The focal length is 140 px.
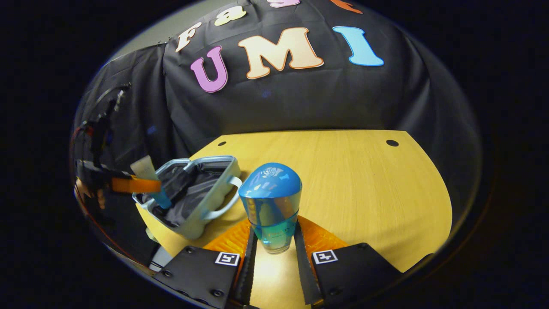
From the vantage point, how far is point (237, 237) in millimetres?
93

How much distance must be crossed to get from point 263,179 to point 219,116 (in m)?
0.863

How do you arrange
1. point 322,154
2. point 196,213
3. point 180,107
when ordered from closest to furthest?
point 196,213, point 322,154, point 180,107

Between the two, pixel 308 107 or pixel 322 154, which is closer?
pixel 322 154

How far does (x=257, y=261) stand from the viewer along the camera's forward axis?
0.201 metres

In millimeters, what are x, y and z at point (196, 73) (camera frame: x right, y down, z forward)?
(-514, -628, 625)

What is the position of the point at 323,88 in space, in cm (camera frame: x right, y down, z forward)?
(21.8, -36.3, 53.3)

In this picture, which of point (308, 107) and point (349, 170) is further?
point (308, 107)

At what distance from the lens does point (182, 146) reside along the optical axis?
0.974 meters

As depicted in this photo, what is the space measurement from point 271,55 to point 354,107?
0.491m

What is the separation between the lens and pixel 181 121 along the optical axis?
88.2 centimetres

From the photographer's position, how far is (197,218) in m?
0.257

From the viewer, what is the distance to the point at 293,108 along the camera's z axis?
2.115 ft

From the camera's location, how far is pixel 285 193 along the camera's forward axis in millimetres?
80

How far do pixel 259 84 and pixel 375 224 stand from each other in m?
0.766

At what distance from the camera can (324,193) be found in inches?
12.99

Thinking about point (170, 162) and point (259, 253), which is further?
point (170, 162)

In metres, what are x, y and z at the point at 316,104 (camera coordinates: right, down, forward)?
(0.197, -0.290, 0.596)

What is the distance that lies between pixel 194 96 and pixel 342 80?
35.81 inches

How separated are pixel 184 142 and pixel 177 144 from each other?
0.209 ft

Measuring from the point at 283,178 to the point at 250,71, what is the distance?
28.15 inches

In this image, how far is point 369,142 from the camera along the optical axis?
48.0cm

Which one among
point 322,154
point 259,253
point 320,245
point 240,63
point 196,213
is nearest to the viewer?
point 320,245
